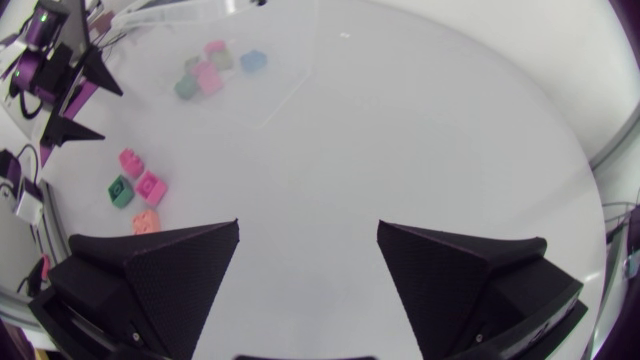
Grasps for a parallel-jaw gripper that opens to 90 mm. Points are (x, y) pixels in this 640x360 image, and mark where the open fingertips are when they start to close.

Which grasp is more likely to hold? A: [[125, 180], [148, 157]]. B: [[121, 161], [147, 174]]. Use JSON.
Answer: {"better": "B", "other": "blocked"}

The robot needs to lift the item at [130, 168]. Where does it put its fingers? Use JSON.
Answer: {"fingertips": [[119, 170], [151, 160]]}

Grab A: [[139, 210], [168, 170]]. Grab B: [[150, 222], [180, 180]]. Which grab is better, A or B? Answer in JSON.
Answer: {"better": "A", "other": "misses"}

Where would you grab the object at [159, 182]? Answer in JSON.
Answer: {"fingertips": [[141, 208], [166, 171]]}

